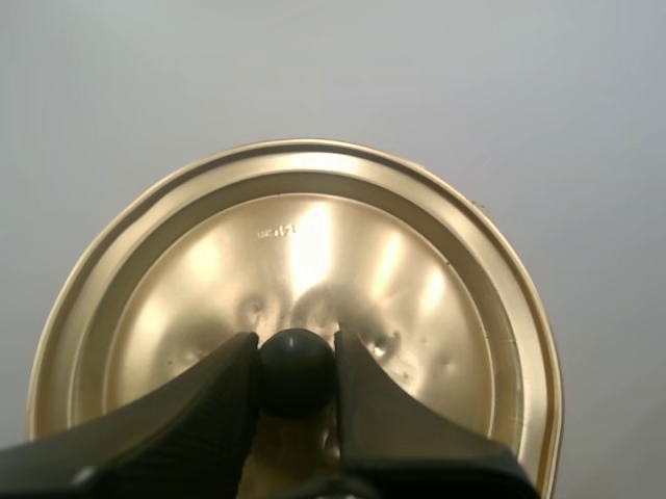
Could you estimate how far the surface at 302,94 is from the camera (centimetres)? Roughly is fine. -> 36 centimetres
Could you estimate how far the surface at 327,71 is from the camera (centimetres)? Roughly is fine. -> 36 centimetres
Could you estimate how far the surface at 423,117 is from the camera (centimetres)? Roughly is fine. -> 36 centimetres
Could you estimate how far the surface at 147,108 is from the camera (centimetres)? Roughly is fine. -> 36 centimetres
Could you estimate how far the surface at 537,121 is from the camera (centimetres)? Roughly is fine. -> 36 centimetres
